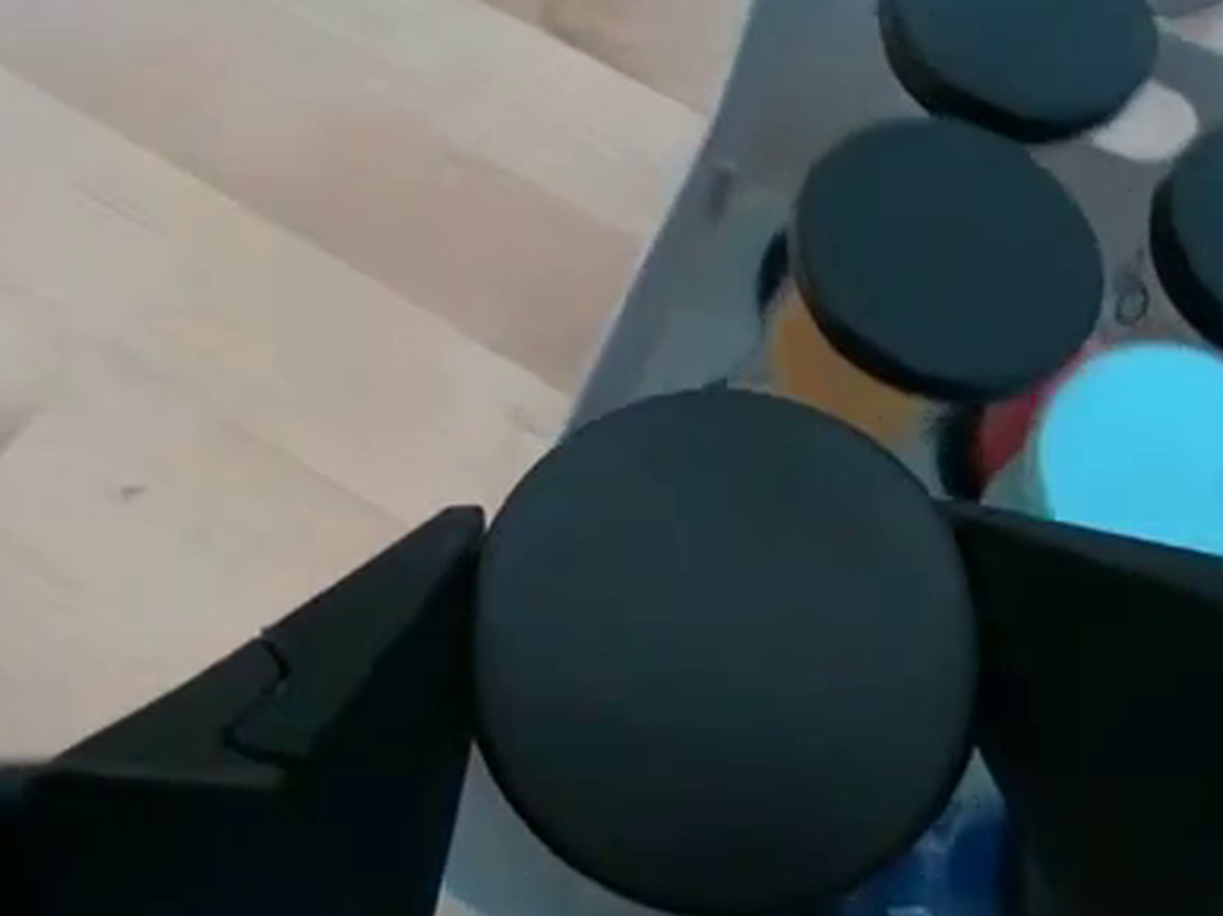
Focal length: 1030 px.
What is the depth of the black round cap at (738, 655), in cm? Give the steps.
Real span: about 4.3 cm
Endpoints: (475, 655), (974, 655)
Span in pixels = 974 - 475 = 499 px
Depth = focal length * real span / span in pixels = 1030 * 4.3 / 499 = 8.9 cm
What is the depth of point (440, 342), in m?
0.246
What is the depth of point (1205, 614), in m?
0.067
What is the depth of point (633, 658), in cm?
8.8
